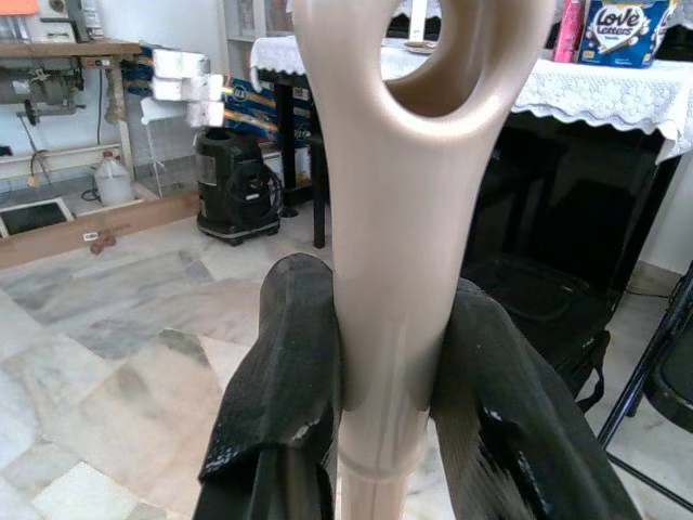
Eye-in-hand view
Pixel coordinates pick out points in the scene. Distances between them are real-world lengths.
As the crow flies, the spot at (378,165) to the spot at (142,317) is 1349 mm.
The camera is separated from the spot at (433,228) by 63 mm.
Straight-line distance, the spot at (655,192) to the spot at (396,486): 1237 mm.
